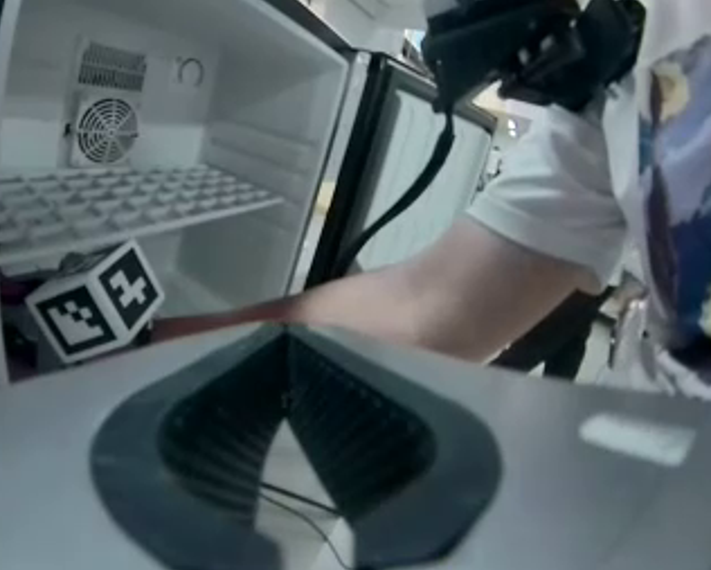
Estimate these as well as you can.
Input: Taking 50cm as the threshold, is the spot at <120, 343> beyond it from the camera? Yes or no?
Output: no
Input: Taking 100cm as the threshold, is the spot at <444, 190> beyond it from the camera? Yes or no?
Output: no
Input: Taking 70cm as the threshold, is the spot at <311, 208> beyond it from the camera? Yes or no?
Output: no
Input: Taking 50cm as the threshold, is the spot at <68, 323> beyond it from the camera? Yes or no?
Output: no
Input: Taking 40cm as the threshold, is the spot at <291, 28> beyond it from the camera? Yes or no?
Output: no
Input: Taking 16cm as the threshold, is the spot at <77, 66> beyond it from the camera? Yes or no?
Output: yes
